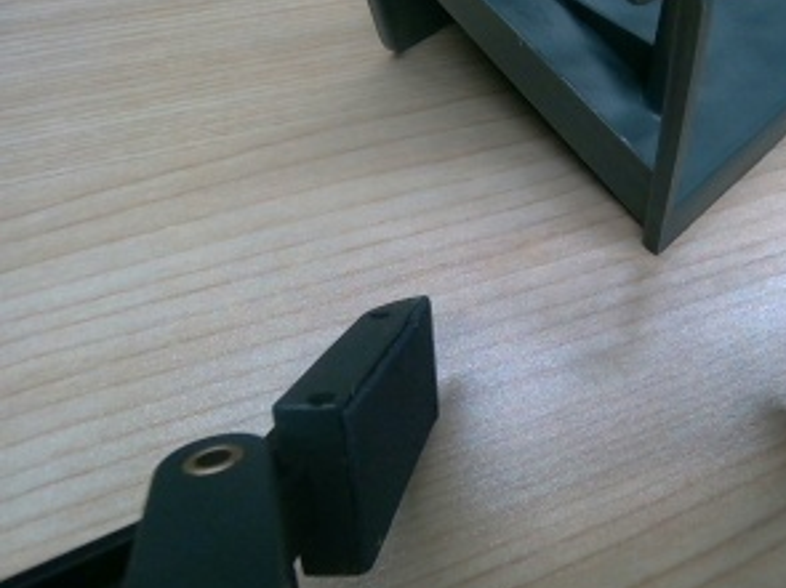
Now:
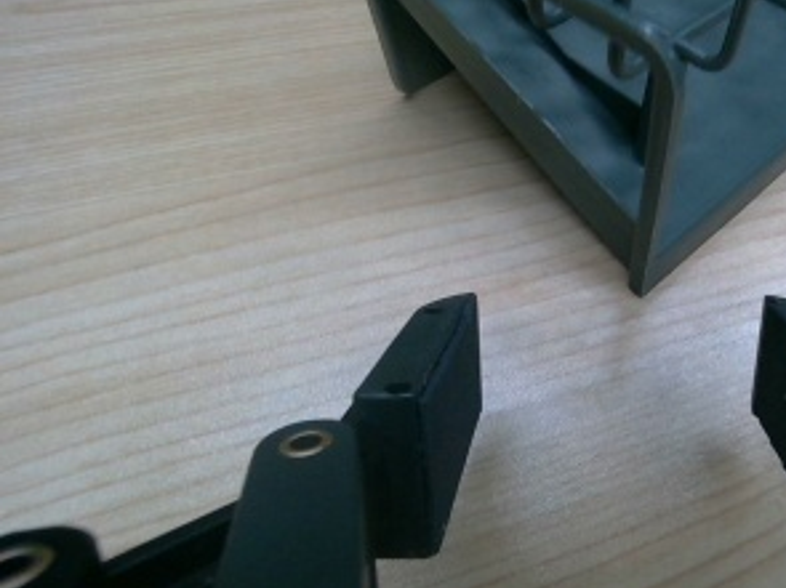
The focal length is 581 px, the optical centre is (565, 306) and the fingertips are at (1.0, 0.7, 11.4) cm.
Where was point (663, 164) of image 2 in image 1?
[684, 107]
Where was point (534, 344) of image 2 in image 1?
[544, 307]
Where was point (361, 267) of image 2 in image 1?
[354, 233]
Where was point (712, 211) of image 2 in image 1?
[728, 162]
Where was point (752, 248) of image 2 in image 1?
[772, 200]
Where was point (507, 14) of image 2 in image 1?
out of view
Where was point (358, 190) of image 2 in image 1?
[348, 153]
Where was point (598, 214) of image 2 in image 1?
[609, 167]
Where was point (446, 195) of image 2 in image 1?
[443, 155]
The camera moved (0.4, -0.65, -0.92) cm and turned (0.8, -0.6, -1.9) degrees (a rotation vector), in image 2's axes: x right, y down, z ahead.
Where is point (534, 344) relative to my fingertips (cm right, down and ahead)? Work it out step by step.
Same point in image 1: (544, 307)
Lens distortion: small
Corrected for the turn = (544, 307) rotated by (-0.8, 0.6, 1.9) degrees = (550, 315)
Parallax in y = 315 - 344 = -29 px
Pixels from centre = 315 - 306 = 9 px
Depth = (focal length * move down - pixels from centre * move ahead) / parallax = (581 * (-0.65) - 9 * (-0.92)) / (-29) = (-377.65 - (-8.28)) / (-29) = -369.37 / (-29) = 12.7 cm
Right of the camera = (x - centre x) * depth / focal length = (534 - 565) * 12.7 / 581 = -0.7 cm
Down from the camera = (y - centre y) * depth / focal length = (344 - 306) * 12.7 / 581 = 0.8 cm
From the fingertips = (right, down, depth) - fingertips = (-0.7, 0.8, 12.7) - (1.0, 0.7, 11.4) = (-1.7, 0.1, 1.3) cm
Between the fingers? maybe
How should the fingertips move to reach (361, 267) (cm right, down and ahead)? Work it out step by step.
Same point in image 1: (354, 233)
Lens distortion: small
Corrected for the turn = (354, 233) rotated by (-0.8, 0.6, 1.9) degrees = (364, 235)
Parallax in y = 235 - 267 = -32 px
Pixels from centre = 235 - 306 = -71 px
Depth = (focal length * move down - pixels from centre * move ahead) / parallax = (581 * (-0.65) - (-71) * (-0.92)) / (-32) = (-377.65 - 65.32) / (-32) = -442.97 / (-32) = 13.8 cm
Right of the camera = (x - centre x) * depth / focal length = (361 - 565) * 13.8 / 581 = -4.8 cm
Down from the camera = (y - centre y) * depth / focal length = (267 - 306) * 13.8 / 581 = -0.9 cm
From the fingertips = (right, down, depth) - fingertips = (-4.8, -0.9, 13.8) - (1.0, 0.7, 11.4) = (-5.8, -1.6, 2.4) cm
Between the fingers? no
